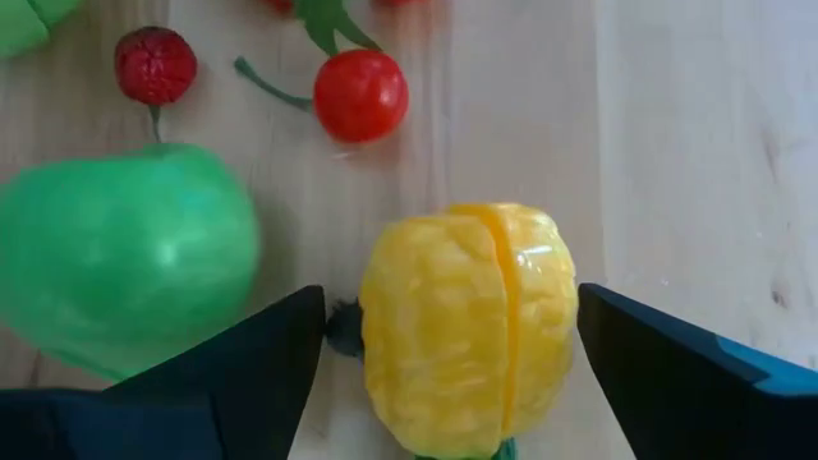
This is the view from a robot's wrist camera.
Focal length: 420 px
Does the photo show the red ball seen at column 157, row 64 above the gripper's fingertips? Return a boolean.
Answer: true
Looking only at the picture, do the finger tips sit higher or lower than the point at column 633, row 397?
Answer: higher
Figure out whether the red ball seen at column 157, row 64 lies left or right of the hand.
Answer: left
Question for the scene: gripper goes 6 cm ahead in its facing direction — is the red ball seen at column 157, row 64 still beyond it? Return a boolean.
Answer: false
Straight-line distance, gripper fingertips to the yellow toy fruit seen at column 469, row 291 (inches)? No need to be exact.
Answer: about 1 in
